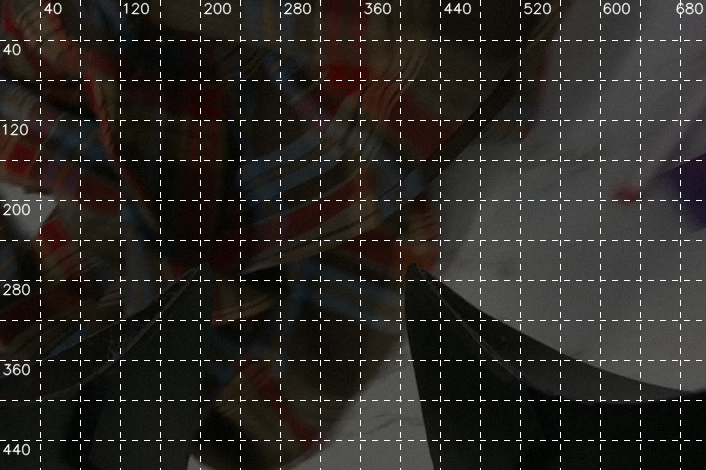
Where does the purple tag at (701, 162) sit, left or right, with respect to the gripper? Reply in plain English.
Hmm, right.
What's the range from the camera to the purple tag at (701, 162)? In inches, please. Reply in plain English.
Approximately 8.1 inches.
